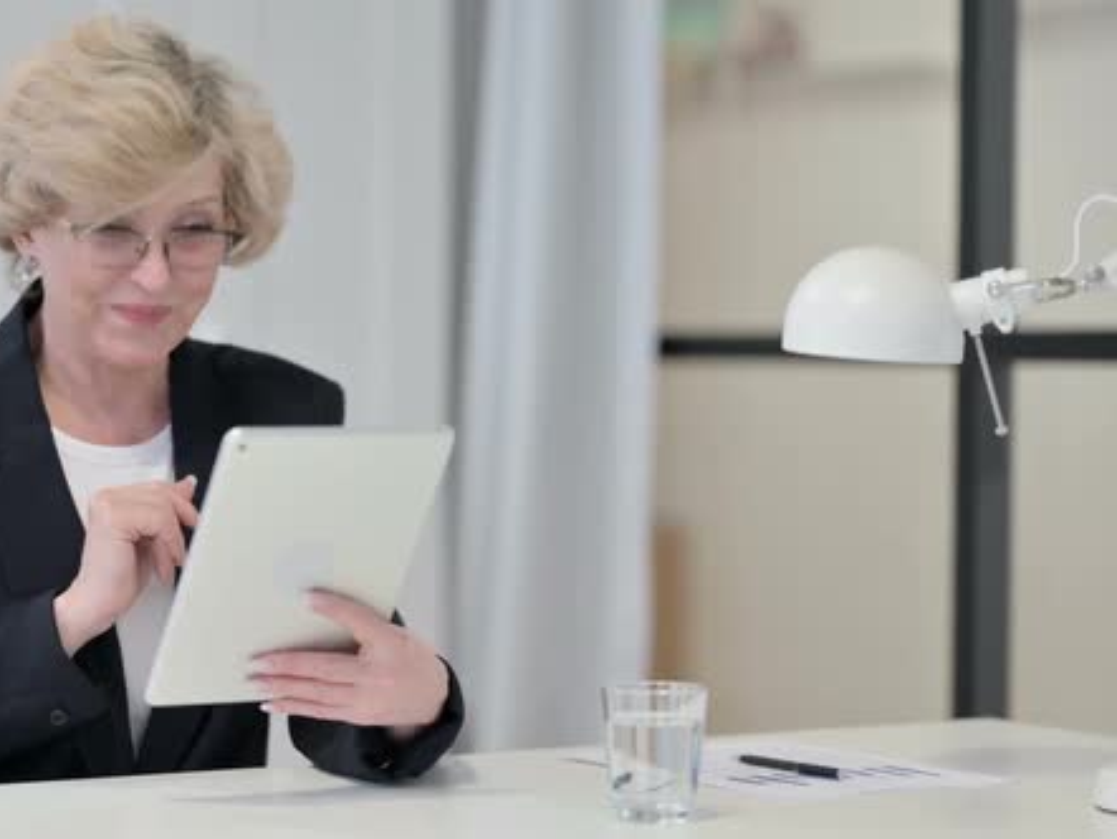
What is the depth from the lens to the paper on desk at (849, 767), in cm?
420.7
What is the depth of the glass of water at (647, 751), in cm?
366.4
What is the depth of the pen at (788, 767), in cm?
420.3
